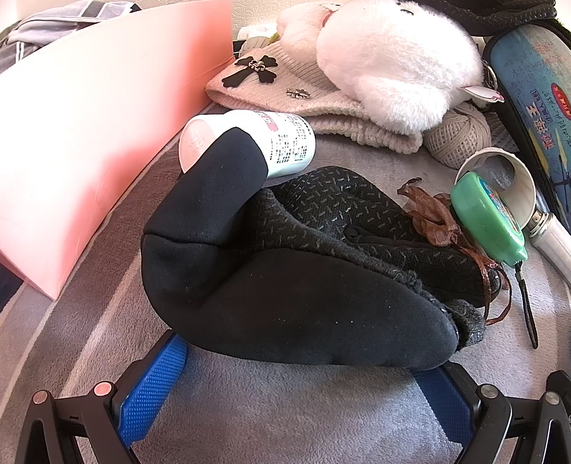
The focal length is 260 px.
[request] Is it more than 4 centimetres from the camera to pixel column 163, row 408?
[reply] yes
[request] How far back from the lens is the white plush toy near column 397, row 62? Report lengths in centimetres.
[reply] About 9.8 centimetres from the camera.
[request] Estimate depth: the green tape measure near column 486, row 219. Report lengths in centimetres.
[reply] I'd say 8.1 centimetres.
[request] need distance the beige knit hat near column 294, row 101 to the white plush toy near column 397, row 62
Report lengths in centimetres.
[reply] About 6.5 centimetres apart.
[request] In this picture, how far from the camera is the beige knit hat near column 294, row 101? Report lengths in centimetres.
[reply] About 14.3 centimetres from the camera.
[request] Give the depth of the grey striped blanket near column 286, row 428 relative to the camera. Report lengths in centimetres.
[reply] 7.5 centimetres or so.
